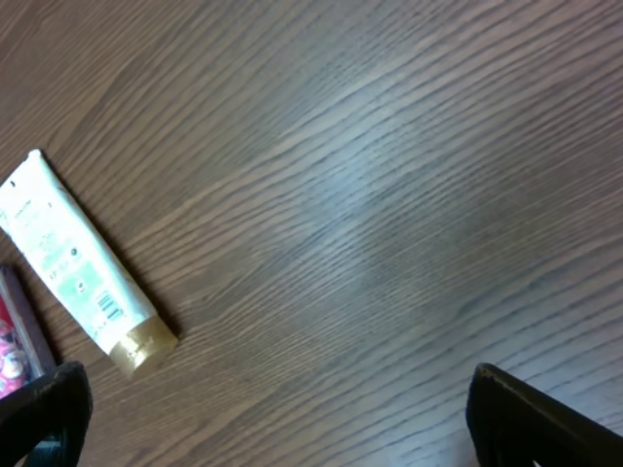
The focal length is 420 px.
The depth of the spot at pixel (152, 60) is 32cm.
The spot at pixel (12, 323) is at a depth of 34cm.
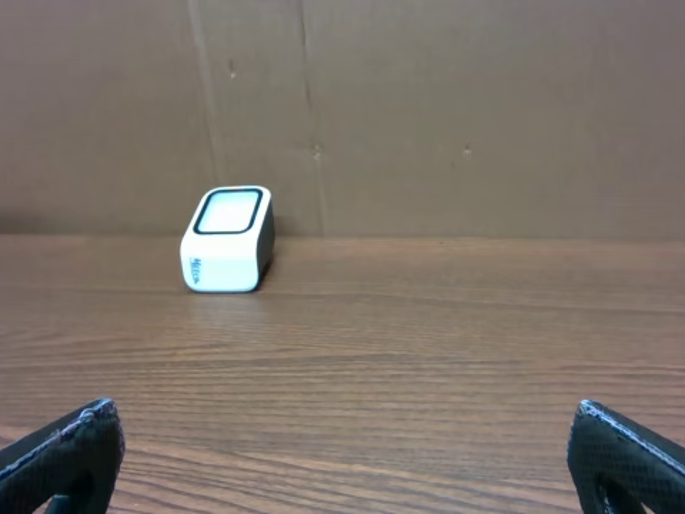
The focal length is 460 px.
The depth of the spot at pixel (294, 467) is 31cm.
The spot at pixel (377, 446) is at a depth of 32cm.
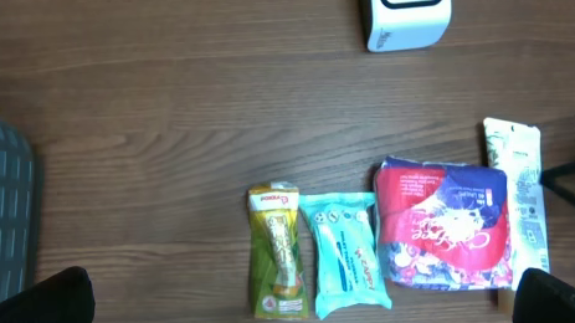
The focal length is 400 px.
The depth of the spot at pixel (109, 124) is 46cm.
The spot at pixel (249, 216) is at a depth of 45cm.
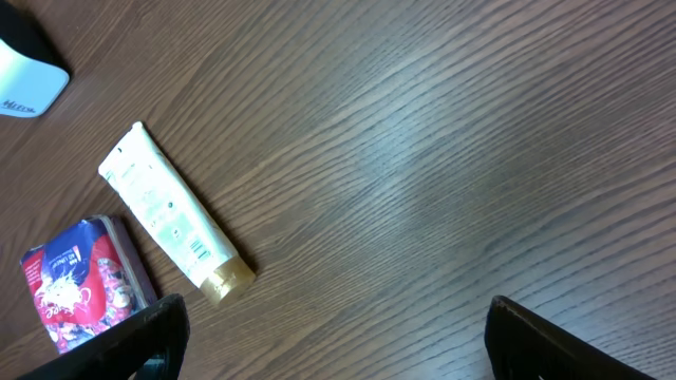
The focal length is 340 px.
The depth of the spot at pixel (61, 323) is 37cm.
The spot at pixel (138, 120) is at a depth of 38cm.
